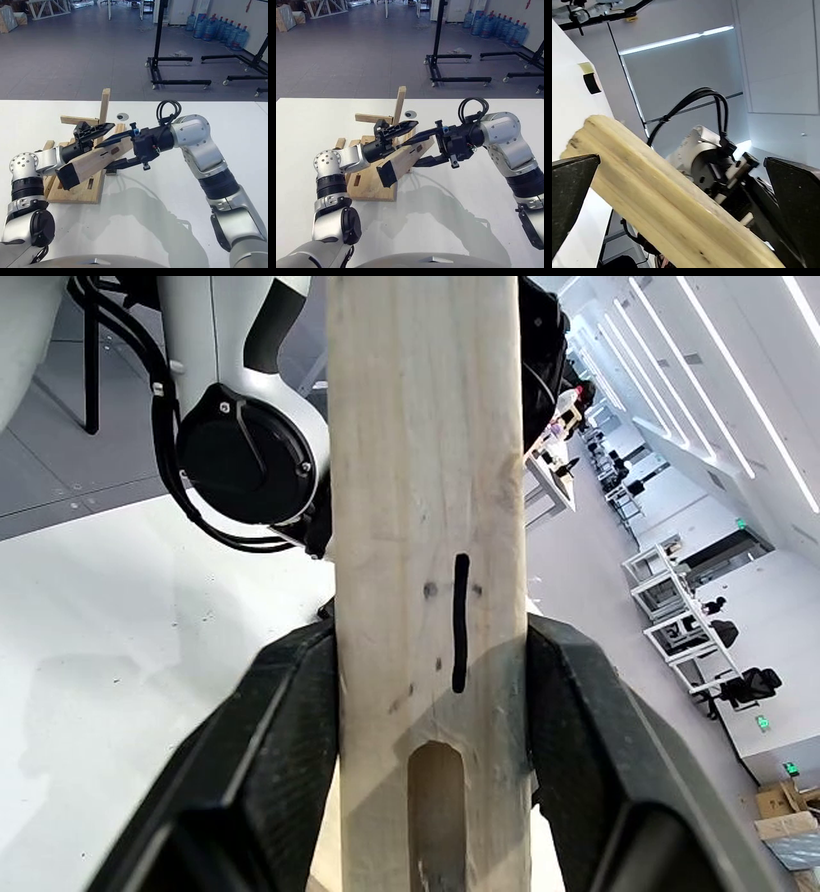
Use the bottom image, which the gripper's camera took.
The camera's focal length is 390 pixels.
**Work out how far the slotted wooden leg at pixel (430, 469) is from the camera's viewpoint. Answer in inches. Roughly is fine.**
approx. 3 inches

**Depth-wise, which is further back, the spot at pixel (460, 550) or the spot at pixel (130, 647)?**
the spot at pixel (130, 647)

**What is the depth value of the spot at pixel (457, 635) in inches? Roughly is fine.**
approx. 3 inches

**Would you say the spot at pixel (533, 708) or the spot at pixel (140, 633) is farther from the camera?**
the spot at pixel (140, 633)

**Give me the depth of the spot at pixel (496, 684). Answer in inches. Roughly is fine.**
approx. 3 inches

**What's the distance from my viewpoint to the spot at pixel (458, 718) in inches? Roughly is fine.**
approx. 3 inches

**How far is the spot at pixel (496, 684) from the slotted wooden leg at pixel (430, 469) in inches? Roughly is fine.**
approx. 2 inches

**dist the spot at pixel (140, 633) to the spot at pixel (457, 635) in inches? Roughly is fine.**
approx. 11 inches

